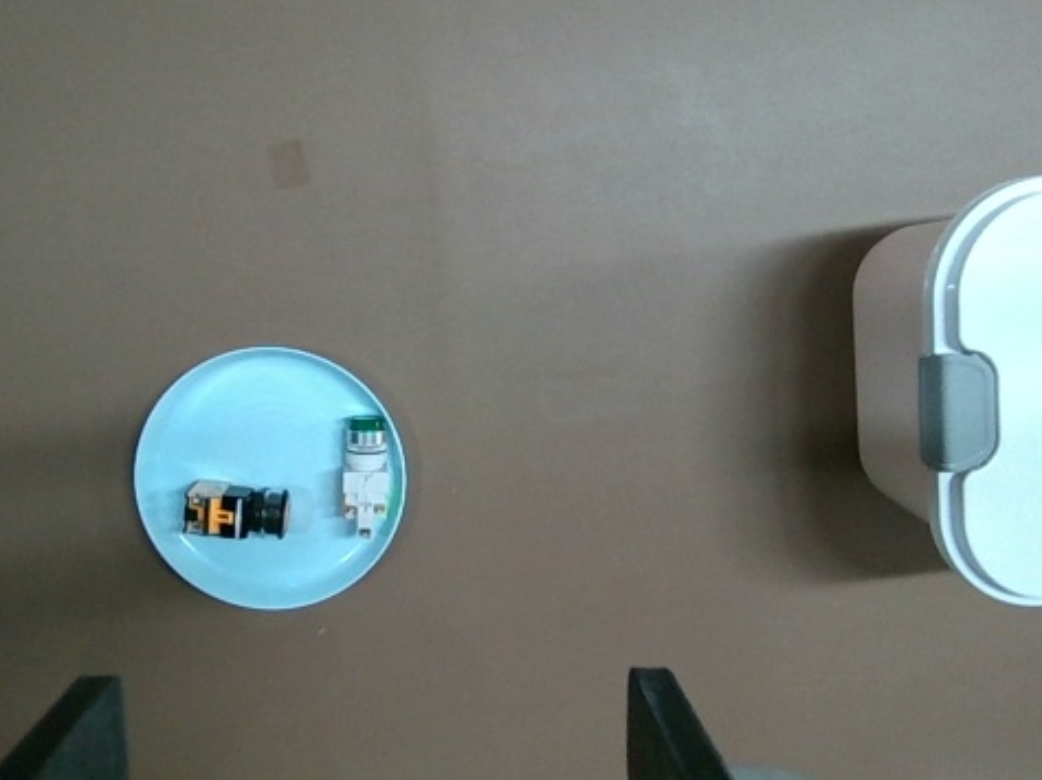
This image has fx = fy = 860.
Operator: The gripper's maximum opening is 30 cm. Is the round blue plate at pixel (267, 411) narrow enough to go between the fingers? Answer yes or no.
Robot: yes
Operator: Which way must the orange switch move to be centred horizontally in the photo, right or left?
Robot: right
